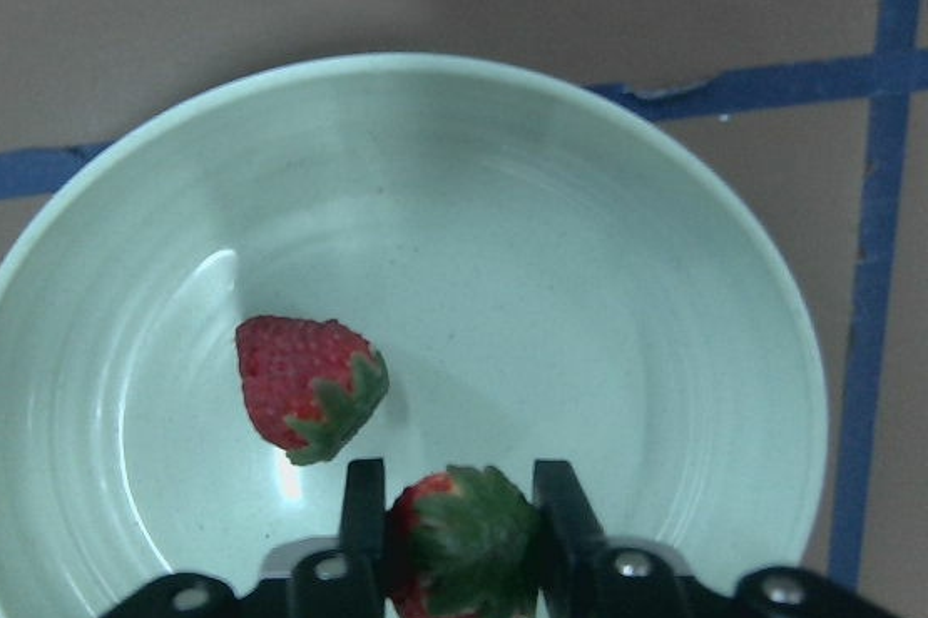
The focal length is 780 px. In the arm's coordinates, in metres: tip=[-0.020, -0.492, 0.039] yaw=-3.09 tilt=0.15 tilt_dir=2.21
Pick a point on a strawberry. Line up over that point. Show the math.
Strawberry: at (313, 376)
Spot straight below the gripper: (462, 505)
Offset right in the image ≈ -0.030 m
Offset up in the image ≈ 0.027 m
Image right, in the arm's axes = (cos(yaw), sin(yaw)) = (cos(-3.09), sin(-3.09)) = (-0.999, -0.052)
Image up, in the arm's axes = (-sin(yaw), cos(yaw)) = (0.052, -0.999)
Move = offset right * image right + offset up * image up = -0.030 * (-0.999, -0.052) + 0.027 * (0.052, -0.999) = (0.031, -0.025) m
Goal = tip + move = (-0.020, -0.492) + (0.031, -0.025) = (0.011, -0.517) m
Length of the move = sqrt(0.031^2 + (-0.025)^2) = 0.040 m
Lined up already (within 0.02 m)? 0.040 >= 0.02, so no
